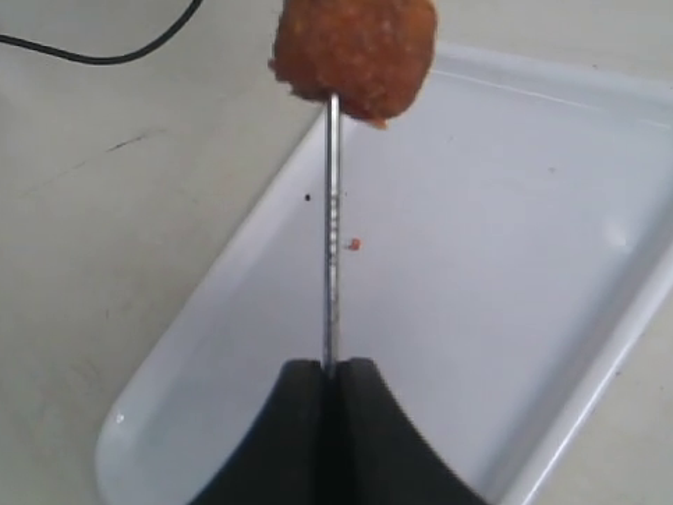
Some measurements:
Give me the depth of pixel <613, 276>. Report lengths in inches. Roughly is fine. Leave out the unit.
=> 9
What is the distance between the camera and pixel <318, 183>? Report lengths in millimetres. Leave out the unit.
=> 335
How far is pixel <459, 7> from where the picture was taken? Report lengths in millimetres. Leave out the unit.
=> 336
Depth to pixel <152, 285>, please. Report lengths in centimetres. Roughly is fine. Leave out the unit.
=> 39
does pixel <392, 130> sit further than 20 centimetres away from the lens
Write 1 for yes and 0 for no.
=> 1
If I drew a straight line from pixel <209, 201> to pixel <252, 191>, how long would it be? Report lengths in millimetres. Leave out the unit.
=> 34
